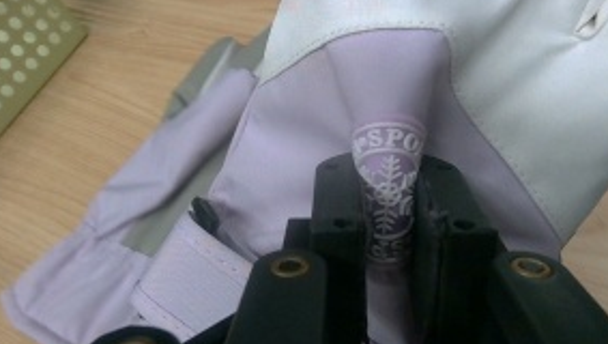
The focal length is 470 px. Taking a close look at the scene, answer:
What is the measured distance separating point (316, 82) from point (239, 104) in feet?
0.570

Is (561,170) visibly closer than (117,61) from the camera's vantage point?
Yes

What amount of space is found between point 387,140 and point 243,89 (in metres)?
0.192

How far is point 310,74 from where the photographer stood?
0.102 metres

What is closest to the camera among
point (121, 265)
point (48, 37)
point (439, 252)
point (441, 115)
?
point (439, 252)

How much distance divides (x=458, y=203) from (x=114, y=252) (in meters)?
0.236

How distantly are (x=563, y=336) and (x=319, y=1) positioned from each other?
7.7cm

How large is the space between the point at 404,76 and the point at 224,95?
196 mm

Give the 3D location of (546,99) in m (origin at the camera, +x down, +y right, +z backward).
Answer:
(-0.015, 0.052, -0.097)

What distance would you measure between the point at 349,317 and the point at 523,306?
1.12 inches

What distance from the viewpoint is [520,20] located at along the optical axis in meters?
0.093

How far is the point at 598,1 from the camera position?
93 mm

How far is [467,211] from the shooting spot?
0.257ft

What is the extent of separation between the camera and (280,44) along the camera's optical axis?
0.368 ft

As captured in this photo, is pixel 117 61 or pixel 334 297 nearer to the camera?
pixel 334 297

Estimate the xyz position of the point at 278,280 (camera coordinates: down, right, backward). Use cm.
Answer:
(1.6, -0.4, -6.8)

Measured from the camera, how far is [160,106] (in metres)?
0.371

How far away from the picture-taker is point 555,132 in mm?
98

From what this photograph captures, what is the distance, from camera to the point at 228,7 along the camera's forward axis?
0.412m

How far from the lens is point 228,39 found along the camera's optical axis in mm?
358

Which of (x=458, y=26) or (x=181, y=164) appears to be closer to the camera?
(x=458, y=26)

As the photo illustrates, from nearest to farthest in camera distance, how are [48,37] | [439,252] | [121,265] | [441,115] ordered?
1. [439,252]
2. [441,115]
3. [121,265]
4. [48,37]

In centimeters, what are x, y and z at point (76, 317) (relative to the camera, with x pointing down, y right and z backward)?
(7.8, -12.1, -25.6)
